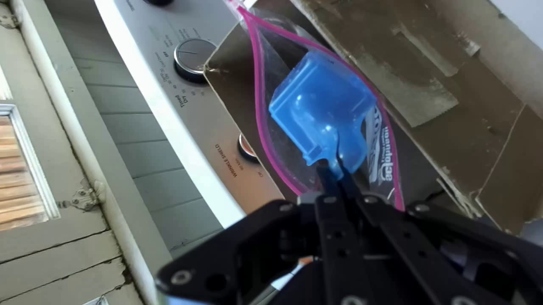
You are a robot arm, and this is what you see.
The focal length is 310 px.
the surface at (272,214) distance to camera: 4.5 inches
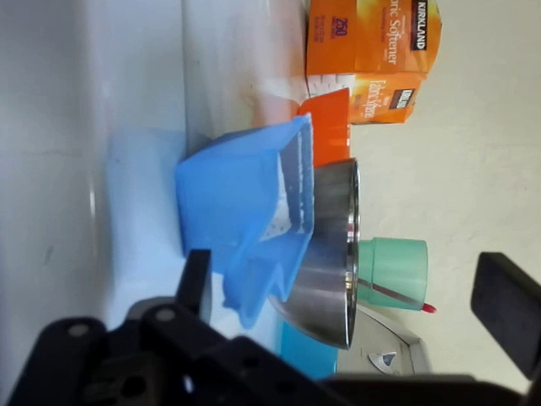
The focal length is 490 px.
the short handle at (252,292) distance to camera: 6.9 inches
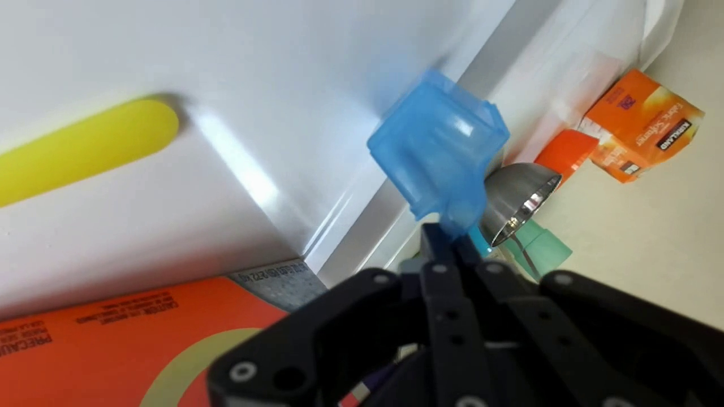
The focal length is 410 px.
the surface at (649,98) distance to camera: 25.2 inches
